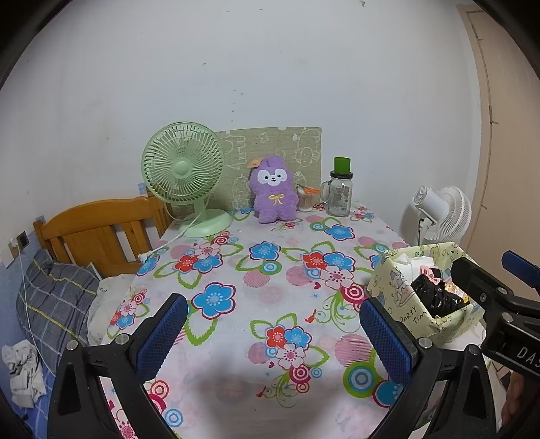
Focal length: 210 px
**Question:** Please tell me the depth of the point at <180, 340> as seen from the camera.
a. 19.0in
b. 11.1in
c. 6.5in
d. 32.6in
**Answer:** b

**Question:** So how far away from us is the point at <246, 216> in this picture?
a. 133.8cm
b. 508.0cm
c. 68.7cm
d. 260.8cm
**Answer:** c

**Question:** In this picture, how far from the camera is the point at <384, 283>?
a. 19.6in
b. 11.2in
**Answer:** b

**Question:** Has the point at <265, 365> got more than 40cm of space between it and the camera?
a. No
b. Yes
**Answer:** a

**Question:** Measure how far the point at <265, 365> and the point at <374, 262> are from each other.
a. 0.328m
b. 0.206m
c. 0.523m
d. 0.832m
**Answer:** a

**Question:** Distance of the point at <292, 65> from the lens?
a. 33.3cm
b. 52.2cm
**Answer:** b

